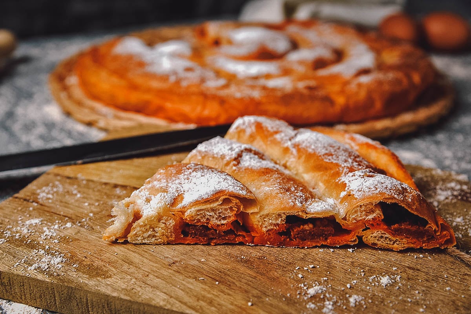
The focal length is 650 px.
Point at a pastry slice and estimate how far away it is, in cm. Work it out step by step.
Pixel: (350, 185)
Edge pixels: (240, 117), (451, 245)
Size in the image = √((451 − 240)² + (245 − 117)²) = 247 px
Physical size ≈ 13.4 cm
Depth = focal length × physical size / size in the image = 650 × 13.4 / 247 = 35.3 cm
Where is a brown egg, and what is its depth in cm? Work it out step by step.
Pixel: (400, 27)
Edge pixels: (379, 23), (418, 32)
Size in the image = √((418 − 379)² + (32 − 23)²) = 40 px
Physical size ≈ 4.4 cm
Depth = focal length × physical size / size in the image = 650 × 4.4 / 40 = 71.5 cm
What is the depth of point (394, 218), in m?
0.35
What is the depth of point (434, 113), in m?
0.52
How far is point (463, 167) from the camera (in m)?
0.46
